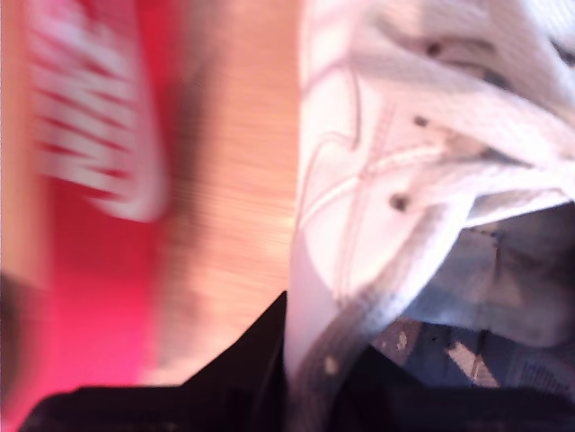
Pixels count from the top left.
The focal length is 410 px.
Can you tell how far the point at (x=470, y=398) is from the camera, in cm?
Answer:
Around 5.5 cm.
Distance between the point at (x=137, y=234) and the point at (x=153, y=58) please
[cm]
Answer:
Around 9.1 cm.
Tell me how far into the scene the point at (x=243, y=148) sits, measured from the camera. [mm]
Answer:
Around 202 mm.
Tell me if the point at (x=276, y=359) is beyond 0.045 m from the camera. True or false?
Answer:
True.
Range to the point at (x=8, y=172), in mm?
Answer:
Around 254 mm.
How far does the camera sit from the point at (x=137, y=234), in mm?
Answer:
Around 222 mm.
